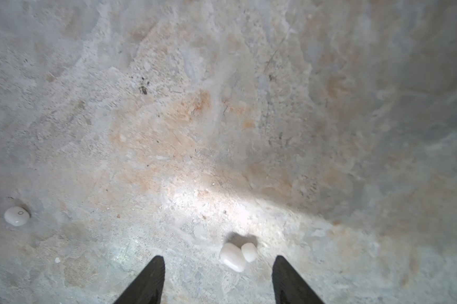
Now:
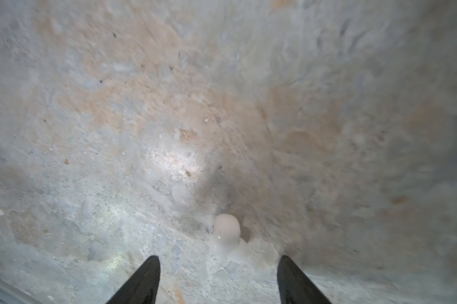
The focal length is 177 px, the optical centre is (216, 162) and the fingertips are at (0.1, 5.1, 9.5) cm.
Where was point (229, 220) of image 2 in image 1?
[234, 247]
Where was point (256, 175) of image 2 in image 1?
[248, 215]
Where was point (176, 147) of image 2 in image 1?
[196, 201]
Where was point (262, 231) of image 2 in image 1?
[258, 253]
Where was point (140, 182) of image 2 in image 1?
[171, 226]
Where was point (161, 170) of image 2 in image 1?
[186, 216]
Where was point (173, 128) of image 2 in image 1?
[193, 190]
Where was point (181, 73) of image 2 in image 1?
[197, 159]
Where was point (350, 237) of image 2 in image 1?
[315, 251]
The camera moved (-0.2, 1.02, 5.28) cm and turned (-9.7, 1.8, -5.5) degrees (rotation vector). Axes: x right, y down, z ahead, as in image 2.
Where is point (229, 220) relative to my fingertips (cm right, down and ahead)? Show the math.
In image 1: (234, 247)
Lens distortion: small
With the camera's turn undone = (234, 247) rotated by (9.7, -1.8, 5.5) degrees = (221, 213)
Disparity in x = 221 − 229 = -8 px, too small to triangulate
Depth by eye ≈ 9.7 cm
Right of the camera ≈ 0.7 cm
Down from the camera ≈ 2.9 cm
From the fingertips = (right, down, depth) − fingertips = (0.7, 2.9, 9.7) − (0.1, 5.1, 9.5) = (0.6, -2.2, 0.2) cm
Between the fingers? no
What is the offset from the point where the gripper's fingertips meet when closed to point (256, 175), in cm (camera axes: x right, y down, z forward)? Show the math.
In image 1: (248, 215)
Lens distortion: small
With the camera's turn undone = (248, 215) rotated by (9.7, -1.8, 5.5) degrees = (238, 186)
Disparity in x = 238 − 256 = -18 px
Pixels from centre = 238 − 216 = 22 px
Depth = (focal length × move right − pixels from centre × move ahead) / disparity = (177 × (-0.2) − 22 × 5.28) / (-18) = (-35.4 − 116.16) / (-18) = -151.56 / (-18) = 8.4 cm
Right of the camera = (x − centre x) × depth / focal length = (256 − 216) × 8.4 / 177 = 1.9 cm
Down from the camera = (y − centre y) × depth / focal length = (175 − 162) × 8.4 / 177 = 0.6 cm
From the fingertips = (right, down, depth) − fingertips = (1.9, 0.6, 8.4) − (0.1, 5.1, 9.5) = (1.8, -4.5, -1.1) cm
Between the fingers? no
